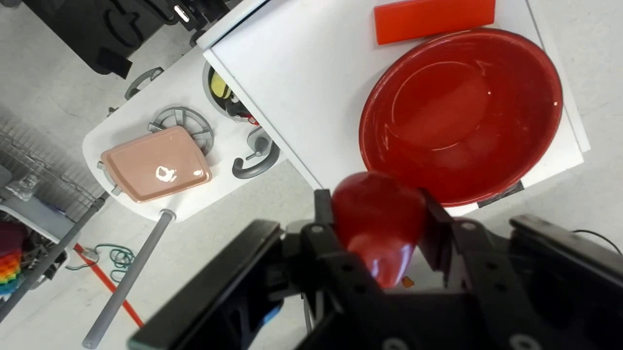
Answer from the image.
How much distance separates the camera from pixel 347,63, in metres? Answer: Roughly 0.323 m
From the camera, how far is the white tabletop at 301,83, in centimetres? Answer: Roughly 33.3 cm
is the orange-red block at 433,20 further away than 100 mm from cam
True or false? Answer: True
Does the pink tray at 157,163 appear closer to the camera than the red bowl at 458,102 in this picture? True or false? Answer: False
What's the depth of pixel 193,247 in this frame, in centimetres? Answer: Roughly 158.8 cm
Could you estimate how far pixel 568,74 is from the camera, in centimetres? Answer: Roughly 113.1 cm
